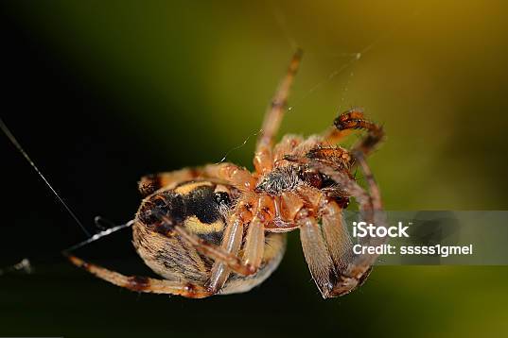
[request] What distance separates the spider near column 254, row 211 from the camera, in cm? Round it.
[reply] Roughly 3 cm.
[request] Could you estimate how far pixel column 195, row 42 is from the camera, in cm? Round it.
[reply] Roughly 4 cm from the viewpoint.
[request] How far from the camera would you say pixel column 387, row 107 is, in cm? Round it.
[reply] 5 cm.
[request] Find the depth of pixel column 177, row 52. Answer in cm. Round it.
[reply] Depth: 4 cm.
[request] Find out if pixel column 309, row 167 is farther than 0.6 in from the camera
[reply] Yep
